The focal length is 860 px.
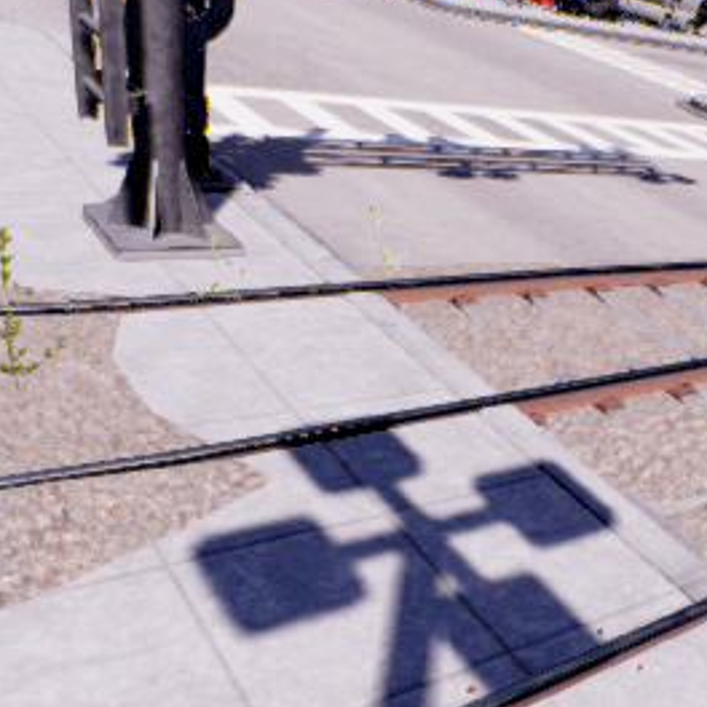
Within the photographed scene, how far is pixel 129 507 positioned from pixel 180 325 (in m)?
2.39

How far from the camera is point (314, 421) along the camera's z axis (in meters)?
5.86

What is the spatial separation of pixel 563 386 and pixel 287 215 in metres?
4.63

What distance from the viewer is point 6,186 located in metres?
9.13

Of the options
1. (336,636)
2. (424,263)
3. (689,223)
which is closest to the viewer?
(336,636)

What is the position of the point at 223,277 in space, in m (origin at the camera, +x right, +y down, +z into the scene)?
(-1.04, -0.58, 7.88)

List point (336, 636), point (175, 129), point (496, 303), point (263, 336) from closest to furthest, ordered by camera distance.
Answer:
point (336, 636) < point (263, 336) < point (175, 129) < point (496, 303)

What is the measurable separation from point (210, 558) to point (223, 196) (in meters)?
5.95

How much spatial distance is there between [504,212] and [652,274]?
2737 millimetres

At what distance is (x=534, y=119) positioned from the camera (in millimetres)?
18211

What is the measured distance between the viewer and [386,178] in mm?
12507

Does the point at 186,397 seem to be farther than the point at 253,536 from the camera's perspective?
Yes

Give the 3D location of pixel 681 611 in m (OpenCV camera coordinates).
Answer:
(1.75, 1.37, 4.21)

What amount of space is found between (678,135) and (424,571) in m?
17.7

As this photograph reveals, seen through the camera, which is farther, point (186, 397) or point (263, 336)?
point (263, 336)

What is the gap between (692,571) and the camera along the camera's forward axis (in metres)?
4.70

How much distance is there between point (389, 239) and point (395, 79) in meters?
10.1

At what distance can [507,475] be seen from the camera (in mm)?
5503

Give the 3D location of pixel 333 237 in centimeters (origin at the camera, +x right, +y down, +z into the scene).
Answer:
(-15, -120, 1003)

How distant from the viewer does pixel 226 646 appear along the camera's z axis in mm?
3934

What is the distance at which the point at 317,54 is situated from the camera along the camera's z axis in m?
20.3

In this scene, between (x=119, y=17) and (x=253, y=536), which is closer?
(x=253, y=536)

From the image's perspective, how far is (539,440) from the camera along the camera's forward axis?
5913 mm
